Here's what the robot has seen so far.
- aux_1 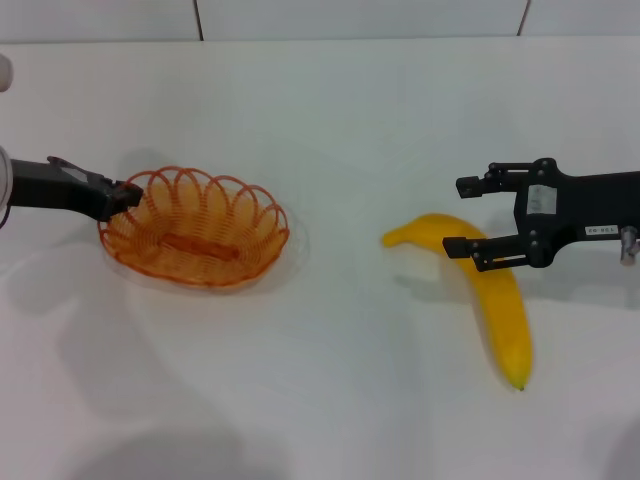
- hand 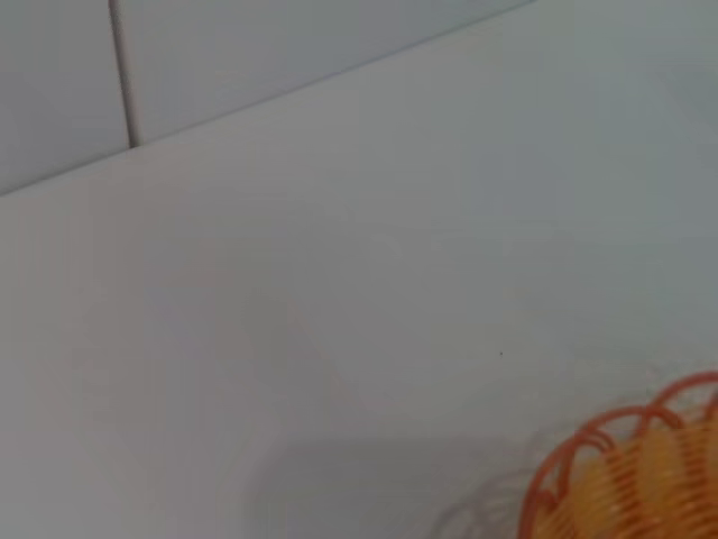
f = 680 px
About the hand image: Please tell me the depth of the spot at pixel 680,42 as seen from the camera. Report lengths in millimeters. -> 496 mm
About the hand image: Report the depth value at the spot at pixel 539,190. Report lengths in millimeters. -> 366 mm
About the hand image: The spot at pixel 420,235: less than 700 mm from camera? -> yes
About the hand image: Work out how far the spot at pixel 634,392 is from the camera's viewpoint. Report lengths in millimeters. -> 279 mm
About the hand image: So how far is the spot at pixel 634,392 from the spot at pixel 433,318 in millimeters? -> 86 mm
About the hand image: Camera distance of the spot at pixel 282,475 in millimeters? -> 243 mm
